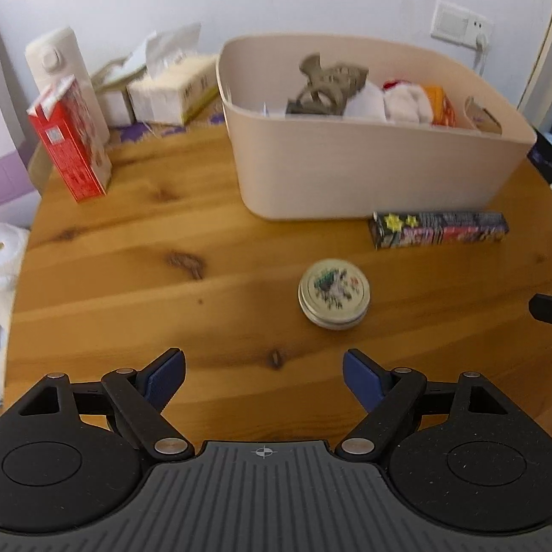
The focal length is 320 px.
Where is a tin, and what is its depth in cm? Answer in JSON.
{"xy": [334, 294], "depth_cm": 23.3}
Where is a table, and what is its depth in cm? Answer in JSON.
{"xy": [139, 276], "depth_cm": 24.7}
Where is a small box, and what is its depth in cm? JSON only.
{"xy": [440, 106], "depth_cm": 28.9}
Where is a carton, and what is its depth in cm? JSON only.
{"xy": [71, 140], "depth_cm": 23.5}
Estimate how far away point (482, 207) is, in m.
0.272
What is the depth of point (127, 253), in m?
0.259
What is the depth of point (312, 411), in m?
0.201
